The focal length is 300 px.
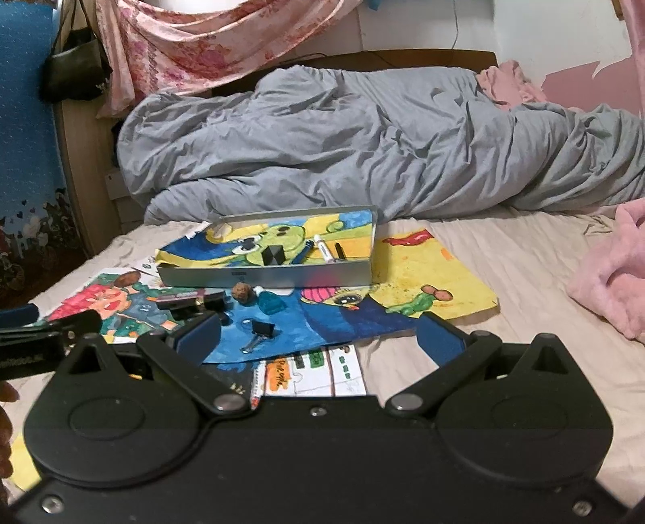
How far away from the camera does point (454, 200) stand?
0.523 metres

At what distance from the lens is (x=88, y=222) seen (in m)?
1.062

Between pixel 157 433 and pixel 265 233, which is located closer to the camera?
pixel 157 433

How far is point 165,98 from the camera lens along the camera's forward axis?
890 millimetres

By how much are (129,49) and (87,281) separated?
124.7 cm

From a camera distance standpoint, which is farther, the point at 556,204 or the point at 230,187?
the point at 230,187

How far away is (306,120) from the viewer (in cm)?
70.7

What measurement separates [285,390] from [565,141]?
0.672 m

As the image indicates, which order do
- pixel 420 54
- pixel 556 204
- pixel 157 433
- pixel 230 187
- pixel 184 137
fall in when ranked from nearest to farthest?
pixel 157 433 < pixel 556 204 < pixel 230 187 < pixel 184 137 < pixel 420 54

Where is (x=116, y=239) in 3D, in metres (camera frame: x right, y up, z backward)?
(-0.626, 0.017, -0.762)

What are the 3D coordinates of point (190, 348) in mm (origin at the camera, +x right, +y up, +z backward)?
(-47, -37, -97)

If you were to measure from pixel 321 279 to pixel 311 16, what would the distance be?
1.265 metres

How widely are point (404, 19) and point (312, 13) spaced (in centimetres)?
46.2

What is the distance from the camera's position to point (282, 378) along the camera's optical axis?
9.92 inches

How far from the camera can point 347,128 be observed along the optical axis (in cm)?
68.3

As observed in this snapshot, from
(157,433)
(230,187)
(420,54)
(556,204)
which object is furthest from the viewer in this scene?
(420,54)

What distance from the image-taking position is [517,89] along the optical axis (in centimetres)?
77.4

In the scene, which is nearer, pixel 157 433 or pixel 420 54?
pixel 157 433

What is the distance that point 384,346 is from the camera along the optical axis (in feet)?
0.892

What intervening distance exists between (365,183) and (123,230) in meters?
1.274

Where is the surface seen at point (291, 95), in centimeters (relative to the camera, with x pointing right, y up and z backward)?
(-8.8, 44.1, -80.5)

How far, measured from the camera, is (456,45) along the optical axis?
3.676ft

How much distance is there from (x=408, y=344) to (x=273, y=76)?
0.923m
